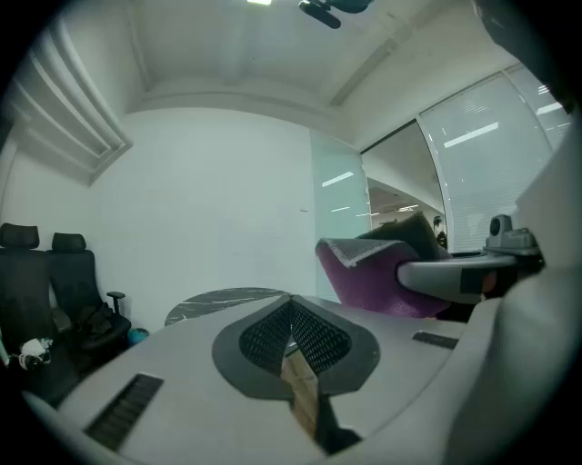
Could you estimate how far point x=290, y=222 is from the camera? Close to 1.32 m.
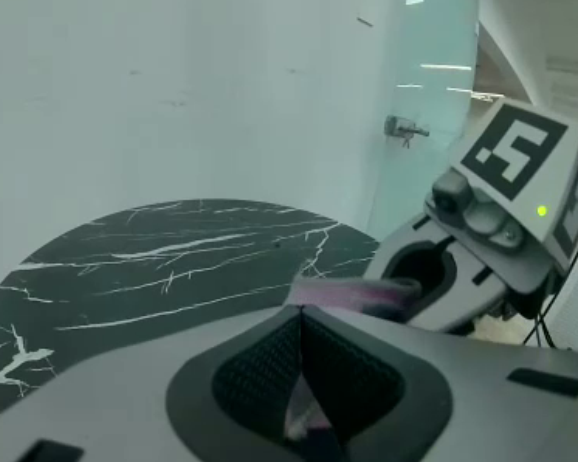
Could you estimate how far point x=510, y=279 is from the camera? Close to 0.10 m.
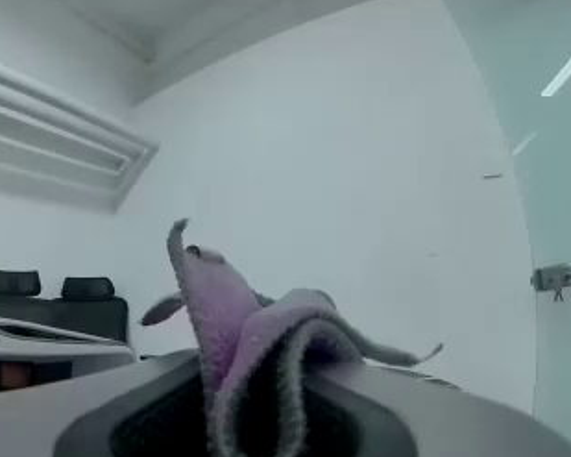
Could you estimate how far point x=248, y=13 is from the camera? Close to 1.81 m.
